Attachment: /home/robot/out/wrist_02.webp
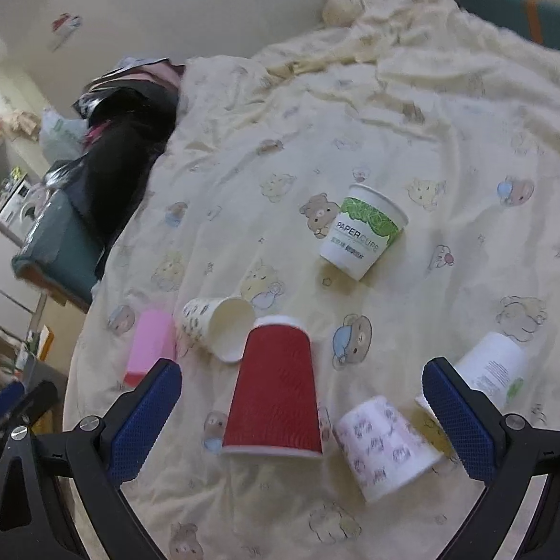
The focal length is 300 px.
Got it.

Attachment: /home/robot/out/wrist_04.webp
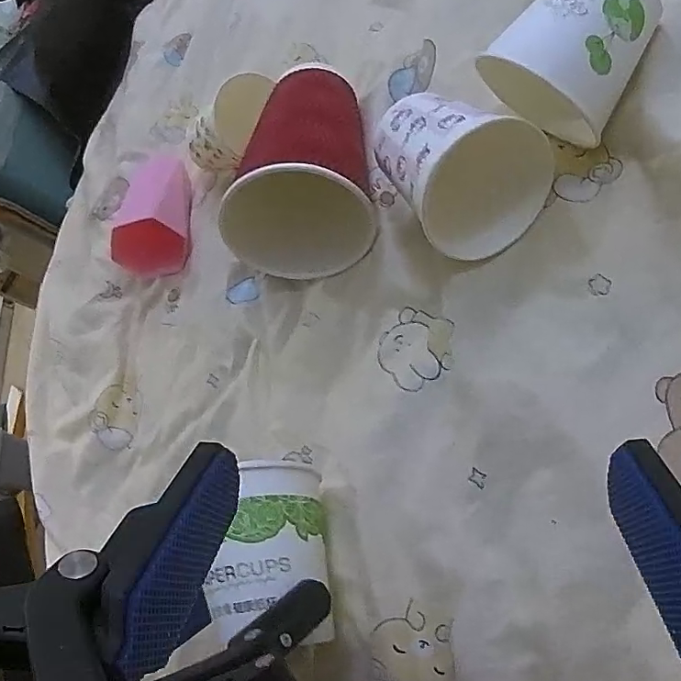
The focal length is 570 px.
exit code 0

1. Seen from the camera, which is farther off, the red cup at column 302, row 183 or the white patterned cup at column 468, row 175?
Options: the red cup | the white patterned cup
the red cup
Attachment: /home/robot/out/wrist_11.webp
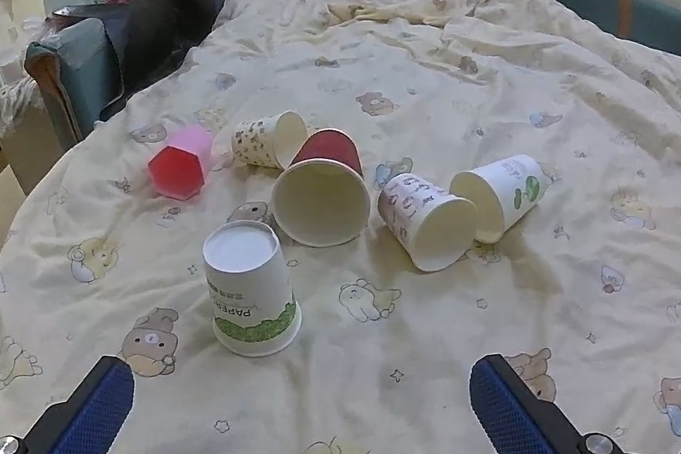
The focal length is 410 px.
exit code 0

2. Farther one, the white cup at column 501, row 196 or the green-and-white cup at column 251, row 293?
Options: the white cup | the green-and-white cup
the white cup
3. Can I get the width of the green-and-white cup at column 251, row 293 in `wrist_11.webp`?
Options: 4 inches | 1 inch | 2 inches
2 inches
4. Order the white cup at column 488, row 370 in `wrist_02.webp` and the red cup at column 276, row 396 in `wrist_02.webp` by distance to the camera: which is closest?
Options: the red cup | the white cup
the white cup
